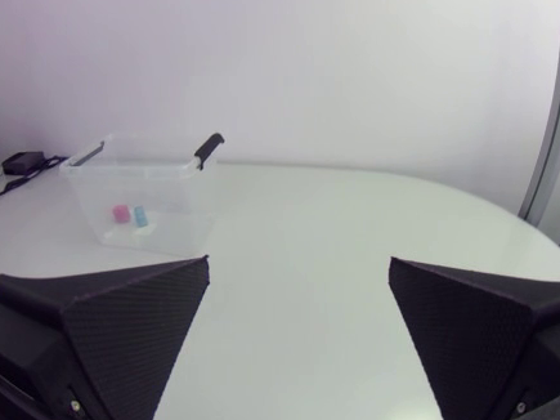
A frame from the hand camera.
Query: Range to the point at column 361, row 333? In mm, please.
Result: 358 millimeters.
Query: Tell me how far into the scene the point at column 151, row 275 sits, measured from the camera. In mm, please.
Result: 80 millimeters.
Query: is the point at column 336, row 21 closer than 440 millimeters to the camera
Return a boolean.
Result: False
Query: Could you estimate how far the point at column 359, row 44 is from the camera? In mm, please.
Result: 600 millimeters.
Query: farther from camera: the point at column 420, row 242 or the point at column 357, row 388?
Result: The point at column 420, row 242.
